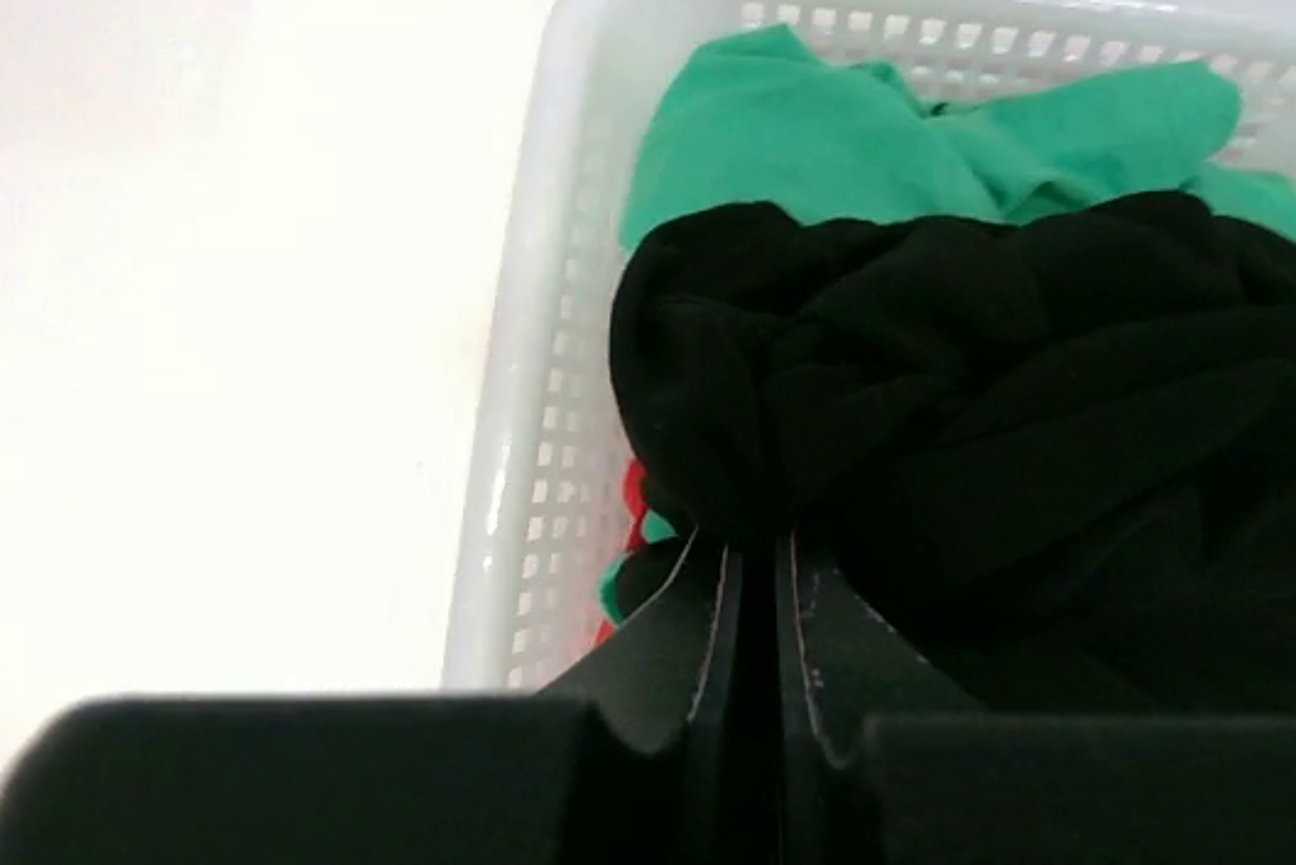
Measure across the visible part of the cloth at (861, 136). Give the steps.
Physical span ≈ 16.8 cm
Endpoints: (645, 137), (1230, 135)
Apparent span = sqrt((1230 - 645)^2 + (137 - 135)^2) = 585 px
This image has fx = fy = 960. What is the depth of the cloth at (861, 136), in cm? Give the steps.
Depth = focal length * physical span / apparent span = 960 * 16.8 / 585 = 27.6 cm
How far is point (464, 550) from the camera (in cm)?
25.3
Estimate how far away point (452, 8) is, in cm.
37.2
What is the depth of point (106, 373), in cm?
36.4
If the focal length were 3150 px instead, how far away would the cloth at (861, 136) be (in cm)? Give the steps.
Depth = focal length * physical span / apparent span = 3150 * 16.8 / 585 = 90.5 cm
